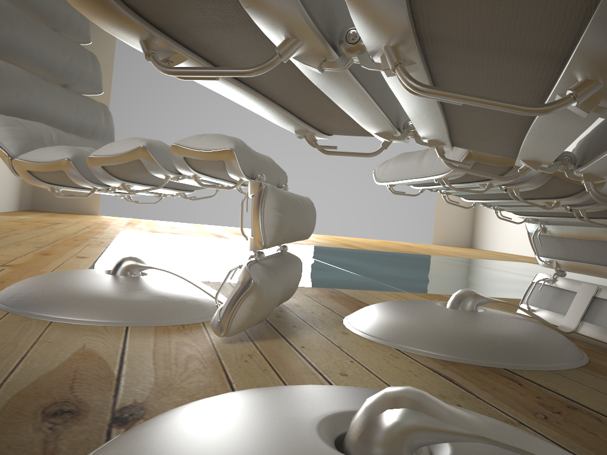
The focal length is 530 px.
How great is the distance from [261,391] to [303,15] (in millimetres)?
436

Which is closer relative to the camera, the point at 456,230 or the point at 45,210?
the point at 45,210

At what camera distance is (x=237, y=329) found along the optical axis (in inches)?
37.8

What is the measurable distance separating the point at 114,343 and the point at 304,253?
2.55 meters

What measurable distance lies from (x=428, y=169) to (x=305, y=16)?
88 centimetres

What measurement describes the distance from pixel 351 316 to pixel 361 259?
2118 mm

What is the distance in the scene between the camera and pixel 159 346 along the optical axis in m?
0.90

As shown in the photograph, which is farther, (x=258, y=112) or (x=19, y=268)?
(x=19, y=268)

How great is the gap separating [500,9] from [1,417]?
61 cm

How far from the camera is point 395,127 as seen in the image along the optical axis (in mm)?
576

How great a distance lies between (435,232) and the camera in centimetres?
765

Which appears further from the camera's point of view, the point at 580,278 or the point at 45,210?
the point at 45,210

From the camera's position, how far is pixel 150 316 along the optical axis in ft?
3.46

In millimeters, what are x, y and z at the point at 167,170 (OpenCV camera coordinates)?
(-269, -81, 1041)

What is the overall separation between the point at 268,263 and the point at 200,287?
0.63ft

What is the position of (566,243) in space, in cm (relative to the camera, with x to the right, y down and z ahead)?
(69, 8, 138)

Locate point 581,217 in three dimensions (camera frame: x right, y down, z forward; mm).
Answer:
(654, 14, 1235)

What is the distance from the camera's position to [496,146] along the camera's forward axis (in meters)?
0.54

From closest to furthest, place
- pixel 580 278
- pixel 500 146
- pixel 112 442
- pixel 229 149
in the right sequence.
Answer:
pixel 112 442, pixel 500 146, pixel 229 149, pixel 580 278

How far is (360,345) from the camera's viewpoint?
3.43 ft

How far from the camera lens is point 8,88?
3.59ft

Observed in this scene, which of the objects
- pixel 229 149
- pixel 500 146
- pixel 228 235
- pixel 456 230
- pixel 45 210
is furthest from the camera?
pixel 456 230

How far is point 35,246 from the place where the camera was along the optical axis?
228cm
